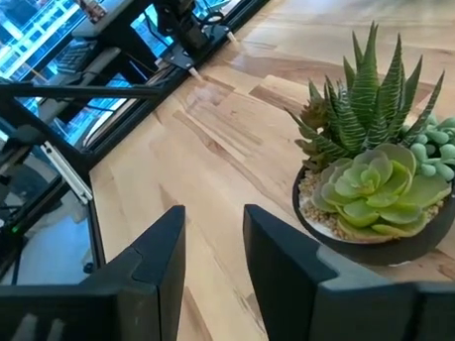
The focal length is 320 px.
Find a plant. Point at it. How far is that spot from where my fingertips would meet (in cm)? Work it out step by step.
Where the fingertips would meet: at (218, 218), depth ≈ 10.9 cm
Plant: at (372, 190), depth ≈ 19.0 cm
Forward = object depth - fingertip depth = 19.0 - 10.9 = 8.1 cm
Right of the fingertips ≈ 9.9 cm
Down from the fingertips ≈ -0.2 cm
Total distance = √(forward² + right² + down²) = √(8.1² + 9.9² + (-0.2)²) = 12.8 cm
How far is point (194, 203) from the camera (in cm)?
40.9
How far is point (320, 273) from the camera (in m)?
0.063
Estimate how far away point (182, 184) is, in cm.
45.2
